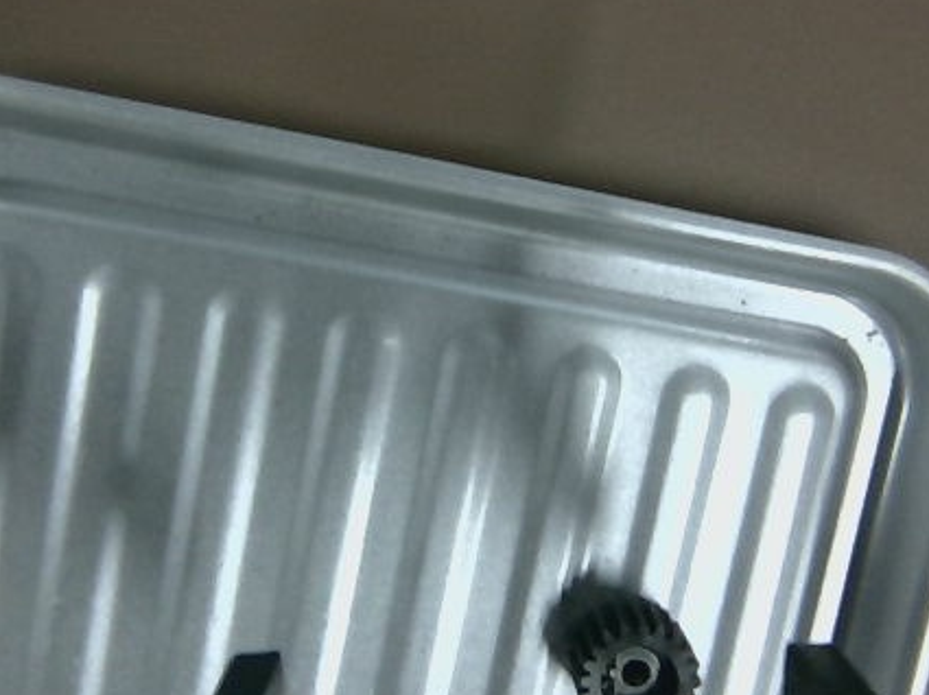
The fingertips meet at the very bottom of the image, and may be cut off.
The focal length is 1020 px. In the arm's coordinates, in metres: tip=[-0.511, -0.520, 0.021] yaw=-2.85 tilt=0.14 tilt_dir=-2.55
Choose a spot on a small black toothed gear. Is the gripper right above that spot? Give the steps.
Small black toothed gear: at (628, 658)
Where the gripper would land: (502, 629)
Offset right in the image ≈ 0.021 m
Offset up in the image ≈ -0.003 m
Image right, in the arm's axes = (cos(yaw), sin(yaw)) = (cos(-2.85), sin(-2.85)) = (-0.958, -0.287)
Image up, in the arm's axes = (-sin(yaw), cos(yaw)) = (0.287, -0.958)
Move = offset right × image right + offset up × image up = 0.021 × (-0.958, -0.287) + (-0.003) × (0.287, -0.958) = (-0.021, -0.003) m
Target = tip + move = (-0.511, -0.520) + (-0.021, -0.003) = (-0.532, -0.523) m
Length of the move = √((-0.021)² + (-0.003)²) = 0.021 m
Lined up (within 0.02 m)? 0.021 ≥ 0.02, so no
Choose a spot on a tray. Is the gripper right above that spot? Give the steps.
Tray: at (136, 396)
Where the gripper would land: (502, 629)
Offset right in the image ≈ -0.063 m
Offset up in the image ≈ 0.045 m
Image right, in the arm's axes = (cos(yaw), sin(yaw)) = (cos(-2.85), sin(-2.85)) = (-0.958, -0.287)
Image up, in the arm's axes = (-sin(yaw), cos(yaw)) = (0.287, -0.958)
Move = offset right × image right + offset up × image up = -0.063 × (-0.958, -0.287) + 0.045 × (0.287, -0.958) = (0.073, -0.025) m
Target = tip + move = (-0.511, -0.520) + (0.073, -0.025) = (-0.438, -0.545) m
Length of the move = √(0.073² + (-0.025)²) = 0.077 m
Lined up (within 0.02 m)? 0.077 ≥ 0.02, so no
